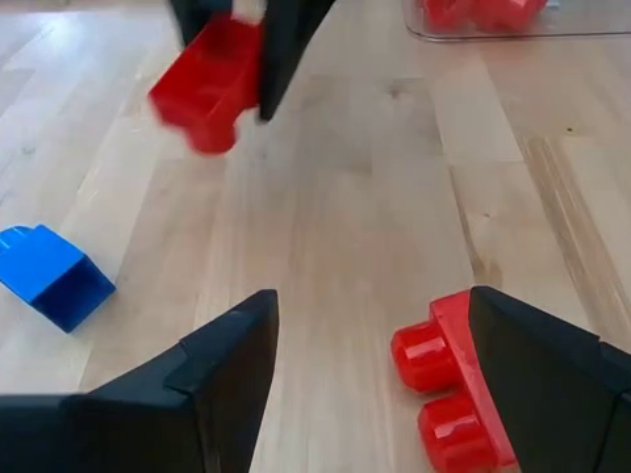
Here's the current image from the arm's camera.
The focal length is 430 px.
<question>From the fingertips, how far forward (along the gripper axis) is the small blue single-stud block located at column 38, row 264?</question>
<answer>Close to 8.5 cm.</answer>
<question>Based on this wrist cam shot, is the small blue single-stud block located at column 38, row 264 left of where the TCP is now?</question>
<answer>yes</answer>
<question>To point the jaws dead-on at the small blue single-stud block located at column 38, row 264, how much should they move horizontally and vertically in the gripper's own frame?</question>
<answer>The gripper should go 14.8 cm to the left and 2.3 cm down.</answer>
